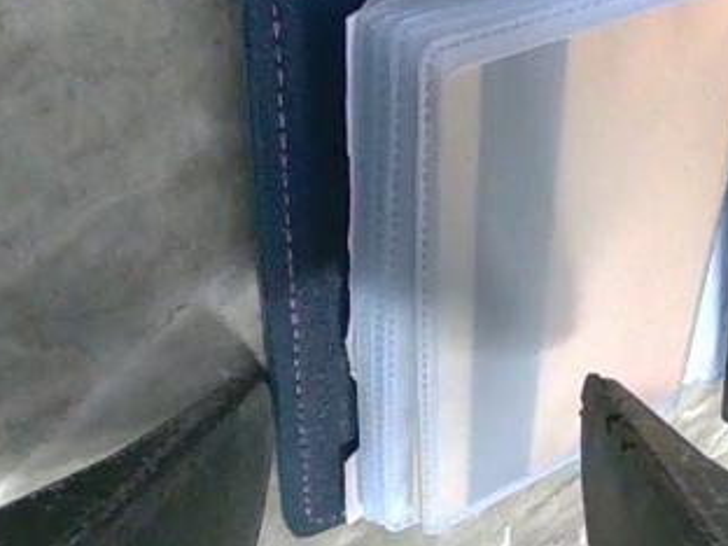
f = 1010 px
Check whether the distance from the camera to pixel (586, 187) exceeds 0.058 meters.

yes

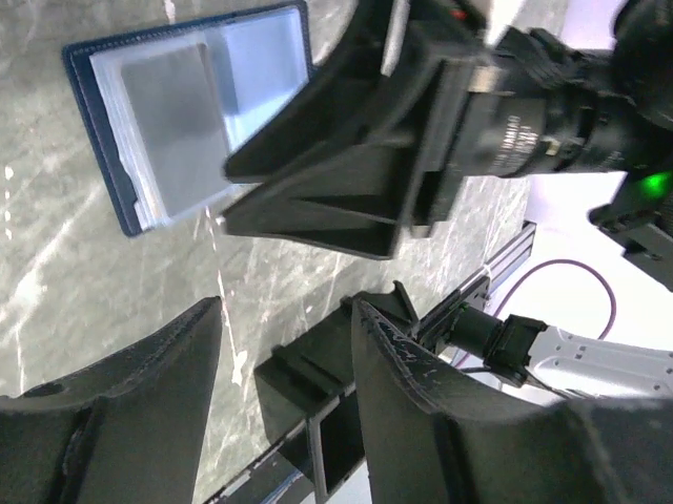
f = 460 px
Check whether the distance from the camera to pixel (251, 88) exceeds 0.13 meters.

yes

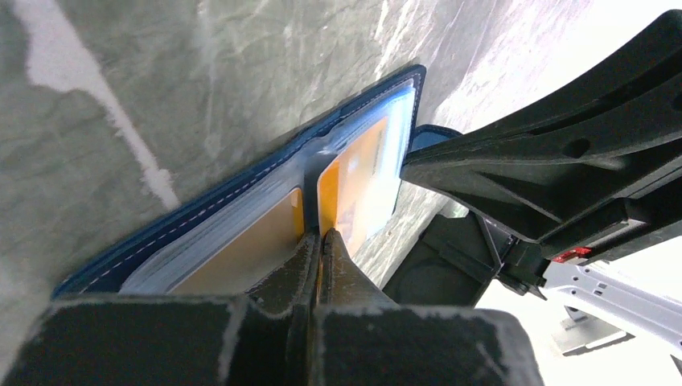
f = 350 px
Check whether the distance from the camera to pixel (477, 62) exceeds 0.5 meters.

no

